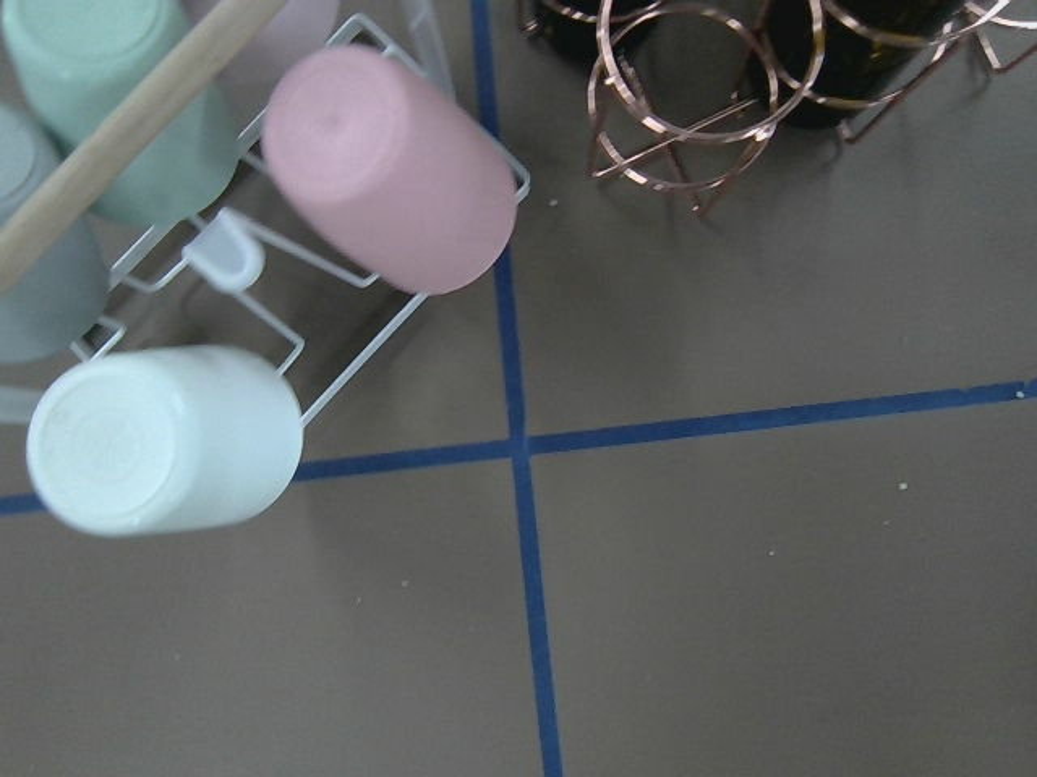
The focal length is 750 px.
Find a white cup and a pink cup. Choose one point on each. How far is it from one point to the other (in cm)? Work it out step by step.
White cup: pixel (164, 439), depth ≈ 24.2 cm
Pink cup: pixel (391, 170), depth ≈ 25.9 cm
Difference in the image plane ≈ 11.5 cm
Depth difference = 25.9 − 24.2 = 1.7 cm
Distance = √(difference in the image plane² + depth difference²) = √(11.5² + 1.7²) = 11.6 cm
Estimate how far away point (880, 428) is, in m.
0.395
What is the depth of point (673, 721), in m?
0.392
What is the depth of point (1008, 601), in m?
0.390
